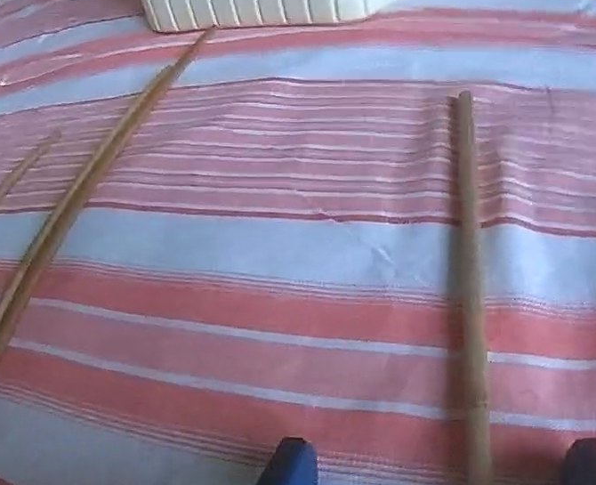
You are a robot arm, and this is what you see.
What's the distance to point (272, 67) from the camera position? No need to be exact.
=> 0.25 m.
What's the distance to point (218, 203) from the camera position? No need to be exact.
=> 0.19 m.
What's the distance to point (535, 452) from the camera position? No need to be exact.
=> 0.11 m.
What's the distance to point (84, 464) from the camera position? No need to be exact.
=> 0.14 m.
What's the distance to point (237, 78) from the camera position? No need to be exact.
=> 0.25 m.
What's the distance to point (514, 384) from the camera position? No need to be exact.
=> 0.12 m.
